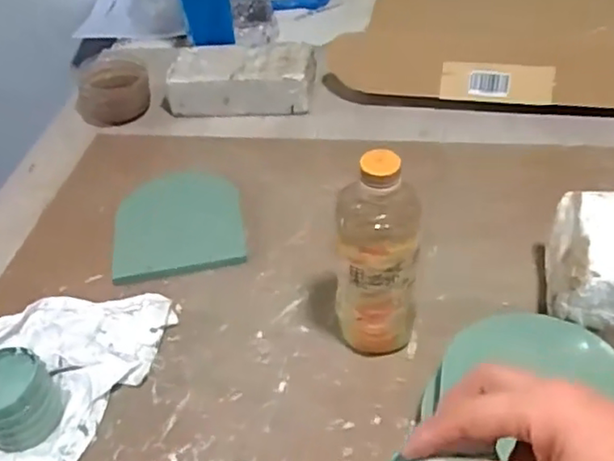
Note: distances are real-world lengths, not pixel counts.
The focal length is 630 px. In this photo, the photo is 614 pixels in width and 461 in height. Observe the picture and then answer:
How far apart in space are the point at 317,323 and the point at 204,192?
226 mm

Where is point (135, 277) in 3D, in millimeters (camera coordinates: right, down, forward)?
(-190, 52, 690)

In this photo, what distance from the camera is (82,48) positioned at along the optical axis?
133.4cm

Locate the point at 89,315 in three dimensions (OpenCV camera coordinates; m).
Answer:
(-0.221, 0.086, 0.629)

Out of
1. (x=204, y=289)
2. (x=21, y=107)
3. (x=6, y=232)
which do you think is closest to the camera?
(x=204, y=289)

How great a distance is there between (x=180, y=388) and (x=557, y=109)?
61.4 cm

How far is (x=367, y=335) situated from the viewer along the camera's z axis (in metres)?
0.55

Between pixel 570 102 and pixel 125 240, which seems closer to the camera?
pixel 125 240

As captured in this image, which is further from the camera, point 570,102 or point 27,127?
point 27,127

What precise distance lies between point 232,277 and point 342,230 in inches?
8.97

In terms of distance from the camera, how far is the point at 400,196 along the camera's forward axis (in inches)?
19.32

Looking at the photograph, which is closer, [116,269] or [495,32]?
[116,269]

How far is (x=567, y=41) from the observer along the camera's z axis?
82.5 centimetres

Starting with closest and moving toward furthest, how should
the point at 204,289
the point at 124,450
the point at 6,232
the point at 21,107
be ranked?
the point at 124,450 → the point at 204,289 → the point at 6,232 → the point at 21,107

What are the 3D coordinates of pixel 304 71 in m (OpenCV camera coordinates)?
(-0.004, -0.225, 0.892)

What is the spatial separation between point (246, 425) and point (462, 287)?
25.5 centimetres

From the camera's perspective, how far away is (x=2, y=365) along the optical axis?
54.2cm

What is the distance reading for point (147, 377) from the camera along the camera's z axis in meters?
0.58

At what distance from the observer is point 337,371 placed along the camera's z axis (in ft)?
1.90

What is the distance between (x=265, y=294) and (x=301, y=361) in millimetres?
97

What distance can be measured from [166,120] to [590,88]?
23.50 inches

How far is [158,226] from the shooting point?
2.345ft

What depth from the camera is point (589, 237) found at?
0.54 m
